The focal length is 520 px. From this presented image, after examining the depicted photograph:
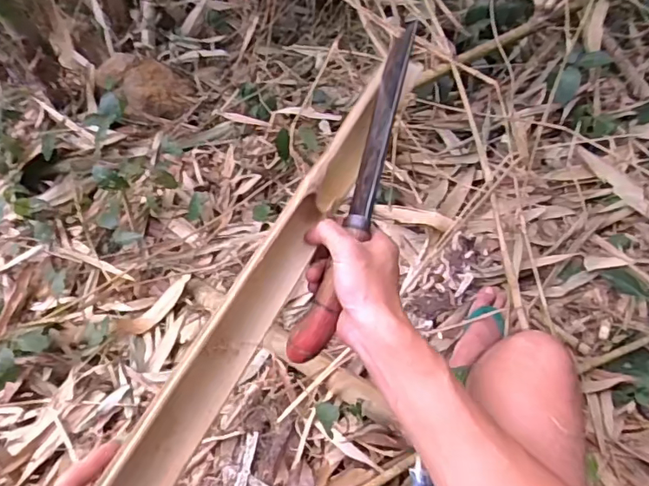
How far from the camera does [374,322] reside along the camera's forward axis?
412mm

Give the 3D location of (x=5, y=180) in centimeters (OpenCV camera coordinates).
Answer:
(-84.9, -16.8, 137.3)

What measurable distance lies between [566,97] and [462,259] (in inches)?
19.56

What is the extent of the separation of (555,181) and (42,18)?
1.594 meters

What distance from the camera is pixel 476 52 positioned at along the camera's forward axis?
1231 mm

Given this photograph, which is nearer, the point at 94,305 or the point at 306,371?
the point at 306,371

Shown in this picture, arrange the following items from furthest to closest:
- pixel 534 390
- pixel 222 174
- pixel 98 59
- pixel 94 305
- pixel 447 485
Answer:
pixel 98 59 → pixel 222 174 → pixel 94 305 → pixel 534 390 → pixel 447 485

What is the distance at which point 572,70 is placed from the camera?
3.974 feet

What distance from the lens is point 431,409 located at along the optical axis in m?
0.391

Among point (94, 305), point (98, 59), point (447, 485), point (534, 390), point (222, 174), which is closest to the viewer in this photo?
point (447, 485)

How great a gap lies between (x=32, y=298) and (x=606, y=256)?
4.141ft

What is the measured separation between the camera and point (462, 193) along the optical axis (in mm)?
1140

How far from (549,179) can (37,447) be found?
1.189 meters

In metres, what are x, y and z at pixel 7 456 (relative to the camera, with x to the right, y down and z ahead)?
(-0.589, 0.398, 0.958)

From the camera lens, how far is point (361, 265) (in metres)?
0.422

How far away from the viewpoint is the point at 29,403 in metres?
1.056

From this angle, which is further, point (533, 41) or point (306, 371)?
point (533, 41)

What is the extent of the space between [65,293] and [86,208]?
0.872 feet

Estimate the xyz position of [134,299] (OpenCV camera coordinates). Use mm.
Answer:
(-432, 129, 1174)

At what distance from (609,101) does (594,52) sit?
13.9 cm

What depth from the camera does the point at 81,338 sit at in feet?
3.633

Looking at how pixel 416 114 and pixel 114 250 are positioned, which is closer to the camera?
pixel 114 250

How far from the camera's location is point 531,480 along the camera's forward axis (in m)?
0.357
